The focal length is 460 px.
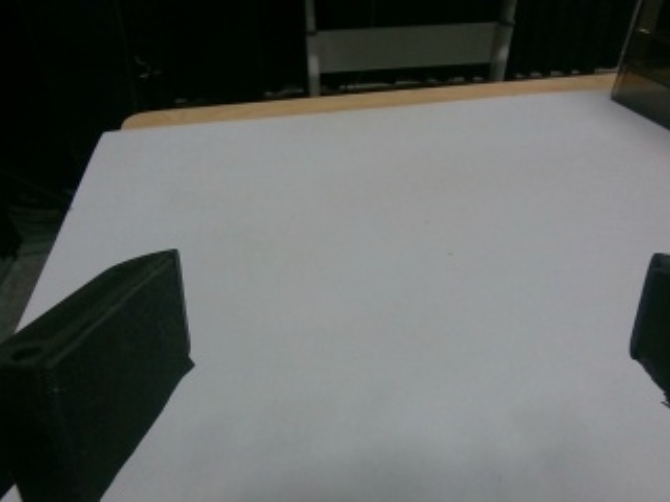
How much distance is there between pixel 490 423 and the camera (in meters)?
0.182

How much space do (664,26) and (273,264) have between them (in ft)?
1.340

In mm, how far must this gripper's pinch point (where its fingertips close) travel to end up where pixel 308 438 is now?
100

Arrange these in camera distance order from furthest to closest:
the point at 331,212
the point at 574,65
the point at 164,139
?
the point at 574,65 → the point at 164,139 → the point at 331,212

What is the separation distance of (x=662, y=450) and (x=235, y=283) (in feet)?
0.694

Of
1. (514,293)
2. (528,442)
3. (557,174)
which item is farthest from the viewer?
(557,174)

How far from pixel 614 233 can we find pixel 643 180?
0.085 meters

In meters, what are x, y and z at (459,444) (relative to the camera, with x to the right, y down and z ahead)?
(0.049, 0.076, 0.176)

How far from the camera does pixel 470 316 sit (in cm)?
22.8

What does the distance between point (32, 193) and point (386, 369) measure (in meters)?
1.437

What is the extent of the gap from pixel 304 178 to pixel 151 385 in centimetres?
27.8

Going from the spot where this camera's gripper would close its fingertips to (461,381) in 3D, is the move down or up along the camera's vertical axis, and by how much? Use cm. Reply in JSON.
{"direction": "down", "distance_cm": 5.1}

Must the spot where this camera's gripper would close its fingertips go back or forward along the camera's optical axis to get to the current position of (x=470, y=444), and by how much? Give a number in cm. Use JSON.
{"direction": "forward", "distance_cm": 6.3}

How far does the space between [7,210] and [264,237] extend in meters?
1.472

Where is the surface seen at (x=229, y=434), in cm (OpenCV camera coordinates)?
(-4.2, 7.4, 18.5)

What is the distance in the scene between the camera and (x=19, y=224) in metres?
1.500

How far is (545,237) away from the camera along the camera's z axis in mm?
277

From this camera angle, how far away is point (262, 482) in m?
0.169

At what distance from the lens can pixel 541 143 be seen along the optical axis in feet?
1.251

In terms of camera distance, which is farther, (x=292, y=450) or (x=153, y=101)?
(x=153, y=101)

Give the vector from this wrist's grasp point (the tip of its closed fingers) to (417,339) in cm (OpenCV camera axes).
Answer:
(2.3, 3.6, 10.6)

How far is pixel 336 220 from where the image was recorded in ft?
0.984

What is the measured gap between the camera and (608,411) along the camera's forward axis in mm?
183

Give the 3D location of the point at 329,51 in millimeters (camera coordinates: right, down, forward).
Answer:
(-17, -745, 1695)

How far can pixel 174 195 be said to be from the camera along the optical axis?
332 mm

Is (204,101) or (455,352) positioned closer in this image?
(455,352)

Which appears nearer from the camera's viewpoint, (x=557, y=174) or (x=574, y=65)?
(x=557, y=174)
